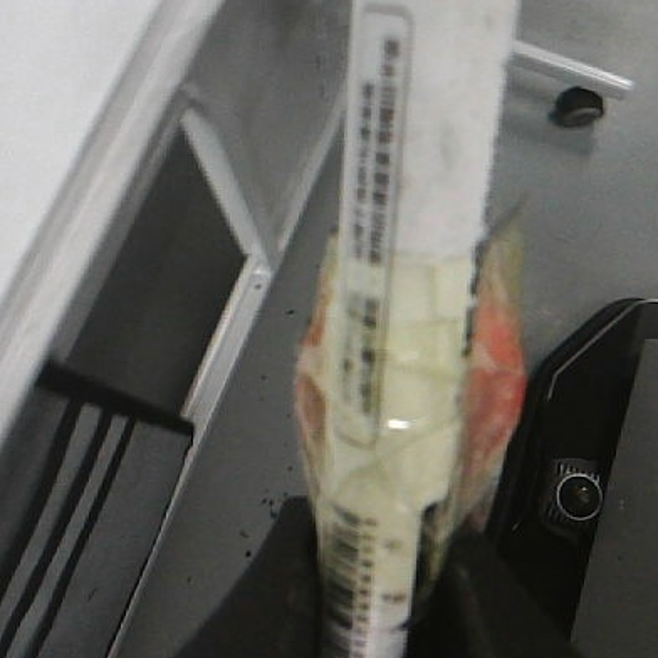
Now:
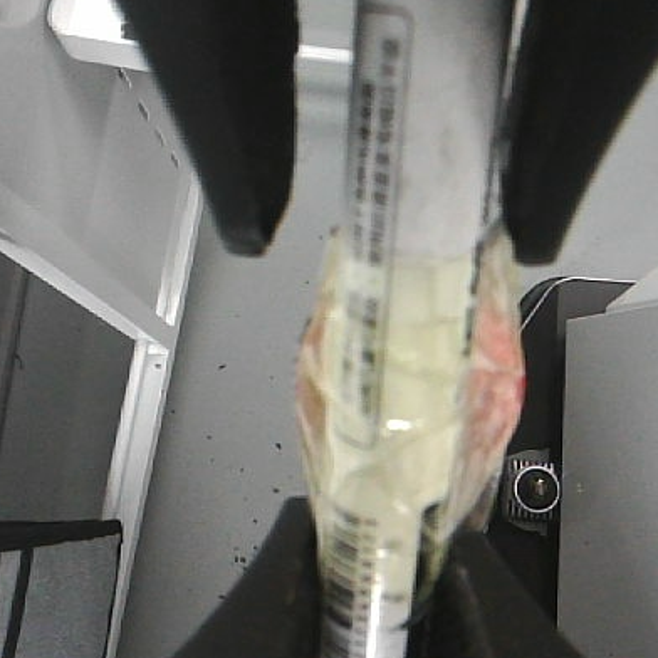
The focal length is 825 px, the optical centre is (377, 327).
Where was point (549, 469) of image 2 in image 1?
[595, 479]
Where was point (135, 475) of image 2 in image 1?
[214, 386]
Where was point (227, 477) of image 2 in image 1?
[272, 420]
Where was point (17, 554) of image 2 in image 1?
[124, 421]
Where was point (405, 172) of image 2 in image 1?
moved
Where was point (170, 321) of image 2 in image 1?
[274, 249]
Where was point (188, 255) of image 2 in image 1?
[304, 191]
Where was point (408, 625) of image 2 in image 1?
moved
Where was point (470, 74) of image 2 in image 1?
moved
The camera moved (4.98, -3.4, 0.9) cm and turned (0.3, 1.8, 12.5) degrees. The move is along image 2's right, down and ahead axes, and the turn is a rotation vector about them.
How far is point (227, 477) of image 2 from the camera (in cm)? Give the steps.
Same point in image 1: (272, 420)
Lens distortion: small
With the camera's turn undone = (272, 420) rotated by (-0.3, -1.8, -12.5) degrees = (269, 448)
Shift in x = 269 - 227 = 42 px
Pixels from centre = 269 - 377 = -108 px
Depth = (focal length × move right - pixels from centre × move ahead) / shift = (825 × 4.98 - (-108) × 0.9) / 42 = (4108.5 - (-97.2)) / 42 = 4205.7 / 42 = 100.1 cm
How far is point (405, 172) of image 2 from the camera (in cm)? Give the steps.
Same point in image 1: it moved, so can't triangulate
Depth ≈ 7.5 cm
